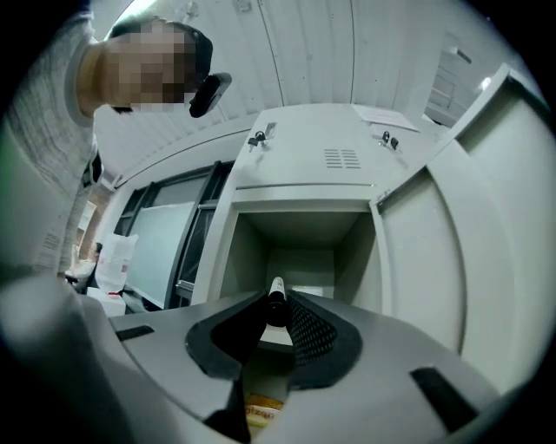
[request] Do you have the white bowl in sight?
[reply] nope
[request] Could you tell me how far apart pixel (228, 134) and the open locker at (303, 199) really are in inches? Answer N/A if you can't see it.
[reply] 63.9
